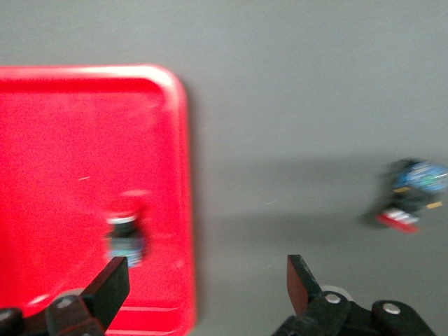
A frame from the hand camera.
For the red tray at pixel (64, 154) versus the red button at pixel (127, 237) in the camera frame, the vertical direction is up.
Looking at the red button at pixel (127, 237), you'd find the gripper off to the right in this shot.
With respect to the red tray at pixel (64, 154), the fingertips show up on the right side of the frame.
